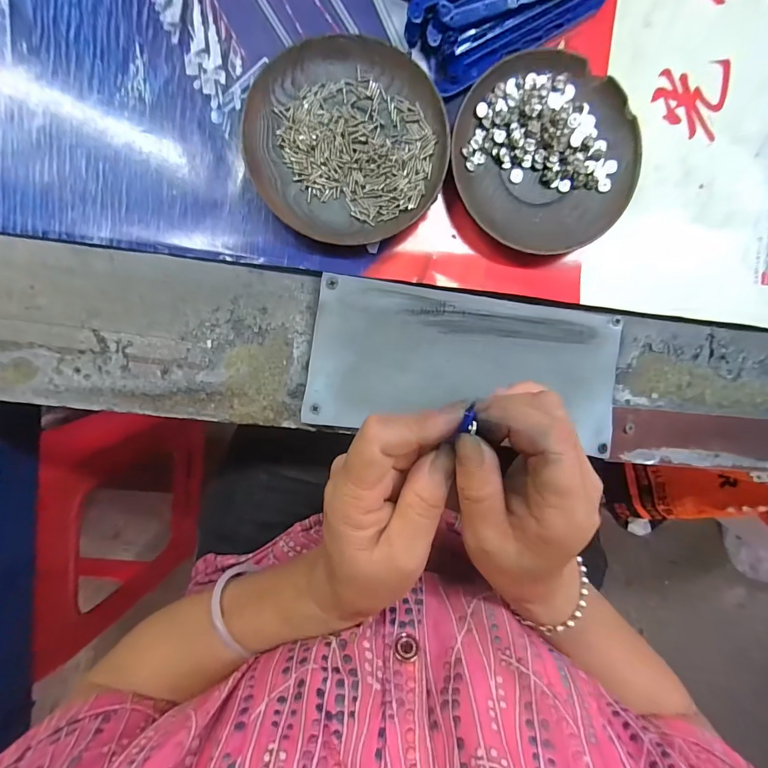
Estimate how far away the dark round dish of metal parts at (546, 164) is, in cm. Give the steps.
Edges: (546, 47), (546, 255)
Actual size: about 12.8 cm
Size in pixels = 255 - 47 = 208 px
Focal length: about 400 px
Distance = focal length * actual size / size in pixels = 400 * 12.8 / 208 = 24.6 cm
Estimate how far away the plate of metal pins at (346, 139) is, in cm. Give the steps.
Edges: (345, 34), (345, 246)
Actual size: about 12.7 cm
Size in pixels = 246 - 34 = 212 px
Distance = focal length * actual size / size in pixels = 400 * 12.7 / 212 = 24.0 cm
